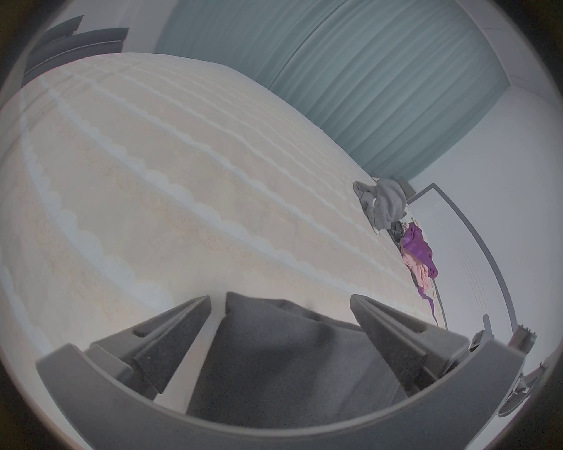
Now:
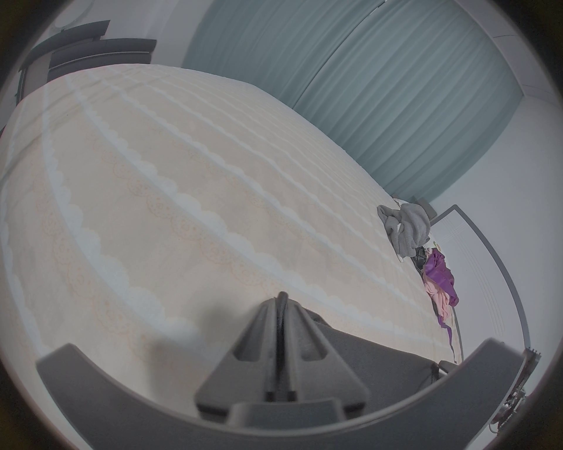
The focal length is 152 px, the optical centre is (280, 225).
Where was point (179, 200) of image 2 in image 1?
[148, 176]
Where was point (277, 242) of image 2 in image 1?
[244, 211]
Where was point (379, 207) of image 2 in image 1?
[355, 183]
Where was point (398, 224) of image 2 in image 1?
[374, 199]
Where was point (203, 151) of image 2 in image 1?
[171, 131]
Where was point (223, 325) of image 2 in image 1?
[190, 286]
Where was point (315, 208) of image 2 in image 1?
[285, 180]
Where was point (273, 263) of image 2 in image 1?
[240, 230]
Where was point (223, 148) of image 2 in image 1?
[191, 127]
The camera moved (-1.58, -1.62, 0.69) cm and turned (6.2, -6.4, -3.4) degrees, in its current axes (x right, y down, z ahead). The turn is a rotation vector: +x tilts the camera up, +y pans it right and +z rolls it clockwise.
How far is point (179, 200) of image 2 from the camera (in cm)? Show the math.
Match in image 1: (148, 176)
Lens distortion: too large to triangulate
Estimated depth ≈ 11.3 cm
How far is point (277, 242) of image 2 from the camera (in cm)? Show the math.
Match in image 1: (244, 211)
Lens distortion: small
With the camera's turn undone = (244, 211) rotated by (-6.2, 6.4, 3.4) degrees = (262, 226)
Disparity in y = 226 - 242 = -16 px
Pixels from centre = 226 - 225 = 1 px
Depth = (focal length · move down - pixels from centre · move ahead) / disparity = (152 · (-1.62) - 1 · 0.69) / (-16) = (-246.24 - 0.69) / (-16) = -246.93 / (-16) = 15.4 cm
